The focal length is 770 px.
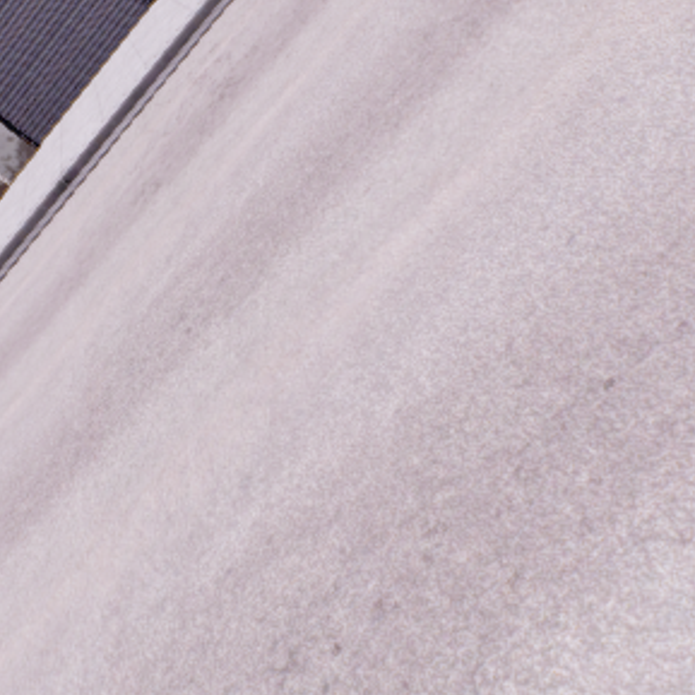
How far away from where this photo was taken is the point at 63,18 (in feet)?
52.8

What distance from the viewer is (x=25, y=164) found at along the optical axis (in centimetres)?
1703

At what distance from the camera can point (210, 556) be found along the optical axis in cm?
473

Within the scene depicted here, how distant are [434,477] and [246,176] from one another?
4.69 meters

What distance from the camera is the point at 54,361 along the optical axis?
8715 mm

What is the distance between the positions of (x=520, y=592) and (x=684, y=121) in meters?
2.45

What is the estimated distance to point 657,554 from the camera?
10.1 ft

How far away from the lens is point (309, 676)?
12.3 ft

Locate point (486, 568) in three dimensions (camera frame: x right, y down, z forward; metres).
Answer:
(0.54, 0.92, 3.47)

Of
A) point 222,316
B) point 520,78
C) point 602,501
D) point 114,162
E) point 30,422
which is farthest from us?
point 114,162

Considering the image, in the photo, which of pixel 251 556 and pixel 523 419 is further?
pixel 251 556

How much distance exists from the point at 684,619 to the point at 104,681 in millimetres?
3421

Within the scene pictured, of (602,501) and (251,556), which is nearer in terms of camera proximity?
(602,501)

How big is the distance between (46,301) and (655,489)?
905 cm

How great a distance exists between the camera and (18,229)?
13322mm

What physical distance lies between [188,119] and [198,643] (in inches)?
309

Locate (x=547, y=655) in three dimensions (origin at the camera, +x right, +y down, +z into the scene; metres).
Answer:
(0.69, 1.12, 3.11)

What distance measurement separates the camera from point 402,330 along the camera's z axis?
4.70 metres

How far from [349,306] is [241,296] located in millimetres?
1446

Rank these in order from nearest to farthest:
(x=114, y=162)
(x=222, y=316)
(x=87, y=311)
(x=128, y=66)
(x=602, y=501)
(x=602, y=501) < (x=222, y=316) < (x=87, y=311) < (x=114, y=162) < (x=128, y=66)

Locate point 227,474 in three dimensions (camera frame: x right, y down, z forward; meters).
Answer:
(-0.82, 0.83, 5.08)

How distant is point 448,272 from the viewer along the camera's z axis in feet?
15.4

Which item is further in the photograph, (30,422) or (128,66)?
(128,66)
